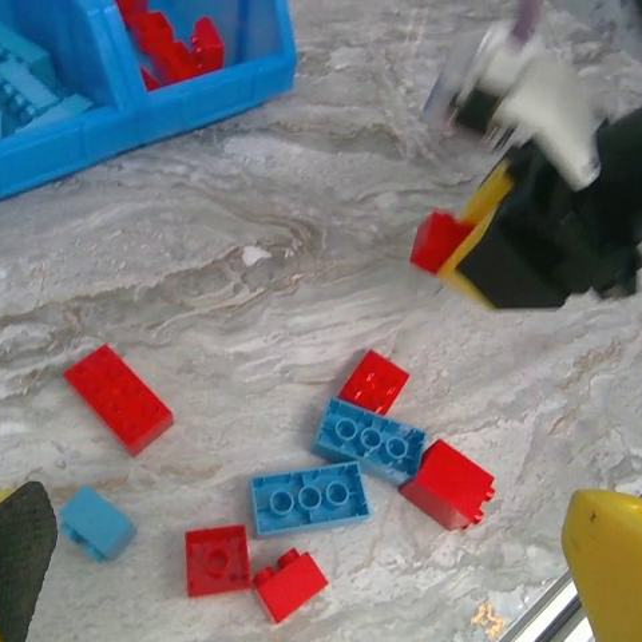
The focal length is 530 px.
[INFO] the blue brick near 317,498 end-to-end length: 2.5 in.
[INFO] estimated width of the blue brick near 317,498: 1.3 in.
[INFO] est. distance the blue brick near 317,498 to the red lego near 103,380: 5.6 in.
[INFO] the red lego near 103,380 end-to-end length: 2.6 in.
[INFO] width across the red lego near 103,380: 1.2 in.
